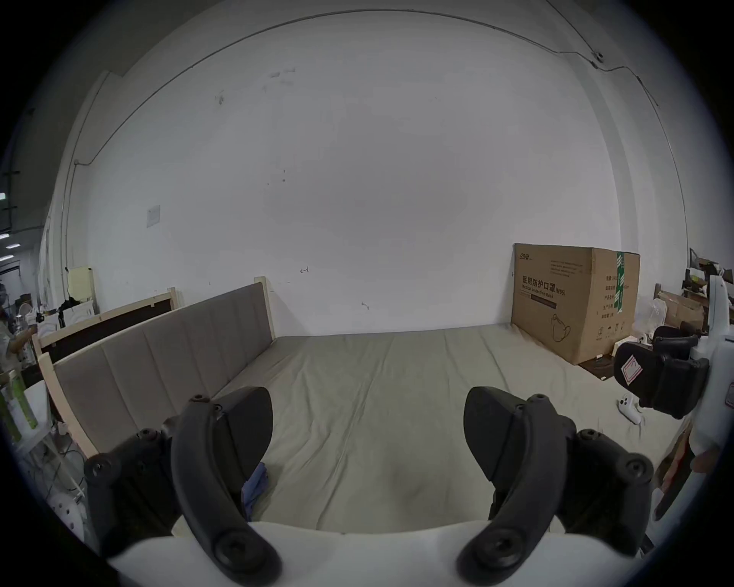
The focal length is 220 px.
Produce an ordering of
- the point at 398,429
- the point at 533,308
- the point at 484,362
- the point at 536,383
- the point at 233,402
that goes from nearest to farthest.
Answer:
the point at 233,402, the point at 398,429, the point at 536,383, the point at 484,362, the point at 533,308

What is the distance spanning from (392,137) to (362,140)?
16.9 cm

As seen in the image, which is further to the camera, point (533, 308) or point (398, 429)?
point (533, 308)

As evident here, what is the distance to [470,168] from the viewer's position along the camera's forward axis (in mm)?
1011

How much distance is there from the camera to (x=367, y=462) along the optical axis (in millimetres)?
412

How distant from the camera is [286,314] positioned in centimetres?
123.9

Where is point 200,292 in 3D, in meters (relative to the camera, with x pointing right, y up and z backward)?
(-1.171, 0.011, -1.231)

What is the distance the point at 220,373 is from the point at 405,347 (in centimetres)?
82.9

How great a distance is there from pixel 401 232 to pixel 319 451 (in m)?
1.035

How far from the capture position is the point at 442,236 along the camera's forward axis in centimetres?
111.1

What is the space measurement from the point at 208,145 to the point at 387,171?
4.179 ft

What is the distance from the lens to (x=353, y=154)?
1029 mm

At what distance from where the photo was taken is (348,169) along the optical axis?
1.051 m

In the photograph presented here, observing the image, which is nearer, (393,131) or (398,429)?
(398,429)

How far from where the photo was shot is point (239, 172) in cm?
106.0

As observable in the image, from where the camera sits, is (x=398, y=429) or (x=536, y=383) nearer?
(x=398, y=429)

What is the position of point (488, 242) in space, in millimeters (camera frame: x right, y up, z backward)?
(695, 301, -1101)

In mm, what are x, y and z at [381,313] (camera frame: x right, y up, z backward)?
(78, -105, -1213)

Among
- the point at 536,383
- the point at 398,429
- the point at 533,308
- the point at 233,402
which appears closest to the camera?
the point at 233,402

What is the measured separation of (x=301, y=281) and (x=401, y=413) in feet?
2.916

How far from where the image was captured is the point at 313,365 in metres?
0.893

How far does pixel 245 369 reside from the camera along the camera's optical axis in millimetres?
859

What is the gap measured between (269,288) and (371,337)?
26.05 inches
